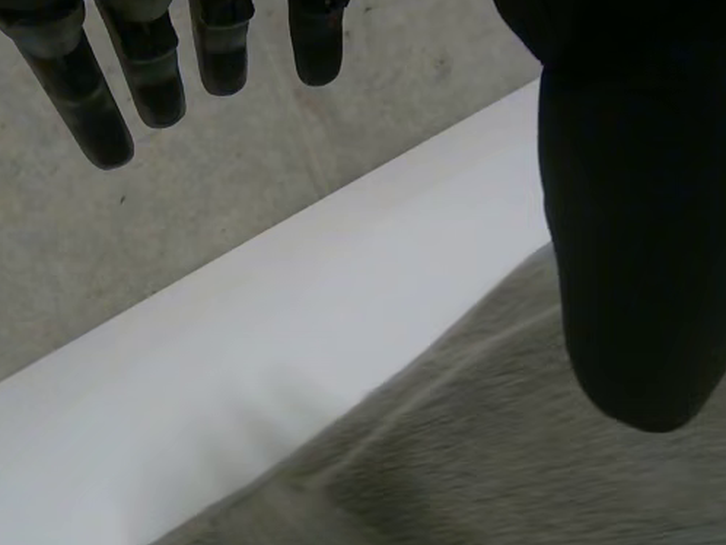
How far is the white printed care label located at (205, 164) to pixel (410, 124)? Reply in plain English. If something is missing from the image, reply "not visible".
not visible
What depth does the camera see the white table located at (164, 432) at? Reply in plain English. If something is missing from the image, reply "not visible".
The depth is 0.39 m.
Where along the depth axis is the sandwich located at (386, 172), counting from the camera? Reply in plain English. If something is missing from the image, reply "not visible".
not visible
